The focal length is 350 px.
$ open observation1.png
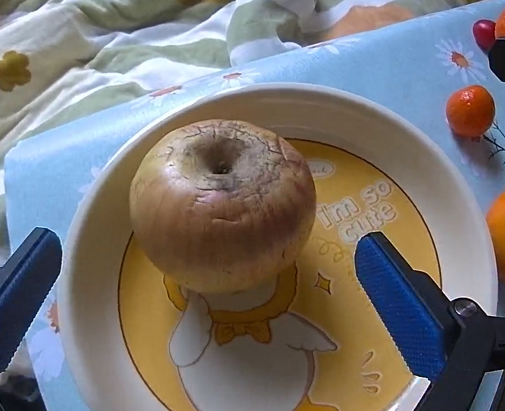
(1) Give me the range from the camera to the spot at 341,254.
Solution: 17.4 cm
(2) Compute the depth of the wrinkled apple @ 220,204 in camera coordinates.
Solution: 11.2 cm
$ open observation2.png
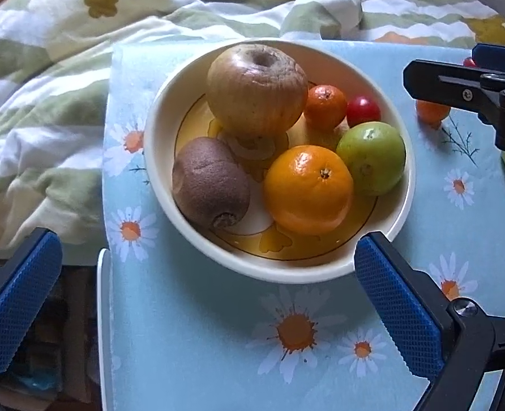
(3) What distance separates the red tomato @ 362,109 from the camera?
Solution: 26.0 cm
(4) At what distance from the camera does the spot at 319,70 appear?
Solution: 28.7 cm
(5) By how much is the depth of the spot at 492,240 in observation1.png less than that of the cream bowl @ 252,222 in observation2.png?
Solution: 8.2 cm
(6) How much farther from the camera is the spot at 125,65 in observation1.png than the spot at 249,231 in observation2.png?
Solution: 19.9 cm
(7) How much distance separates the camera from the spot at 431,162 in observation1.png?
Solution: 16.8 cm
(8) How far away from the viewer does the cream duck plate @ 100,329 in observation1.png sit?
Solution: 13.7 cm
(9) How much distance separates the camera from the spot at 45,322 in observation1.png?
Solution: 15.4 cm
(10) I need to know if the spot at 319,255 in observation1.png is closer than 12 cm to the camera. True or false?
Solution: false
